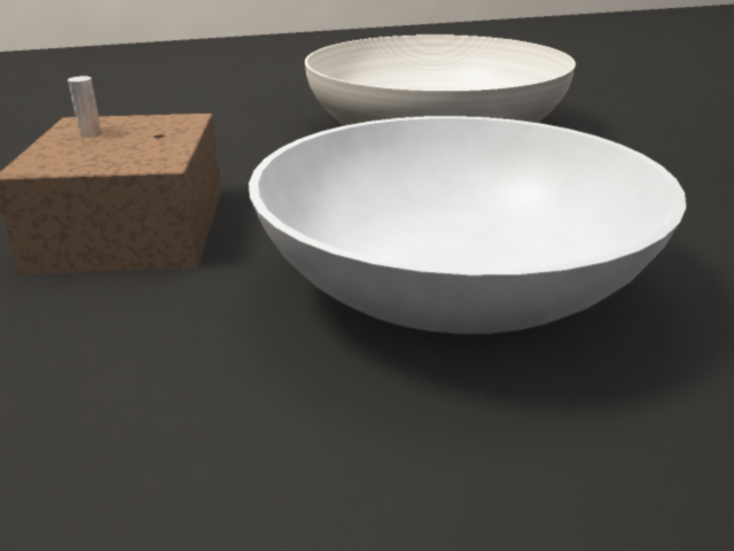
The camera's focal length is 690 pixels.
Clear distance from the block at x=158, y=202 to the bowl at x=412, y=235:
0.029 meters
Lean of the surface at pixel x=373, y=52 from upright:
13°
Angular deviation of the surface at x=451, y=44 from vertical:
8°
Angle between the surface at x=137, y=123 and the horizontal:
0°
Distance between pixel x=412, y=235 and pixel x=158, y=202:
0.103 meters
